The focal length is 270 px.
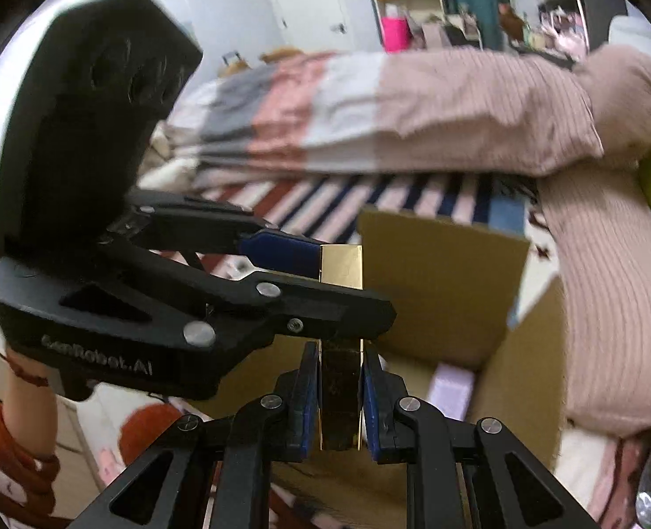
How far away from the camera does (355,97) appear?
1.582ft

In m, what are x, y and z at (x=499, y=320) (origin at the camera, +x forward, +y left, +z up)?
(0.174, -0.132, -0.041)

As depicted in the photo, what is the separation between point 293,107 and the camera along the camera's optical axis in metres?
0.56

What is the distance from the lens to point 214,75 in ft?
6.63

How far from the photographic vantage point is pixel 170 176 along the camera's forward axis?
667 mm

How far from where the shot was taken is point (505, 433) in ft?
0.18

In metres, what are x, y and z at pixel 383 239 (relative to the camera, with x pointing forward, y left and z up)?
(0.201, -0.043, 0.019)

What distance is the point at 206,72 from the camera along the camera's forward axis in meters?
1.96

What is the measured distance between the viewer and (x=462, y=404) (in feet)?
0.66

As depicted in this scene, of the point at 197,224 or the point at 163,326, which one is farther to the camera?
the point at 197,224

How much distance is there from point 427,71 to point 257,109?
419mm

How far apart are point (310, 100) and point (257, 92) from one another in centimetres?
20.0

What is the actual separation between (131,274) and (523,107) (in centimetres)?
51.0

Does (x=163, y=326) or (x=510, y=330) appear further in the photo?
(x=510, y=330)

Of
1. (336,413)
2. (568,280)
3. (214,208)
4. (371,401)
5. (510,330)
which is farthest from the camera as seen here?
(568,280)

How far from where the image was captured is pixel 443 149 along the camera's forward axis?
416 mm

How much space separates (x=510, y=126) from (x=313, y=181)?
1.401 feet

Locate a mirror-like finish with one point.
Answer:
[341, 379]
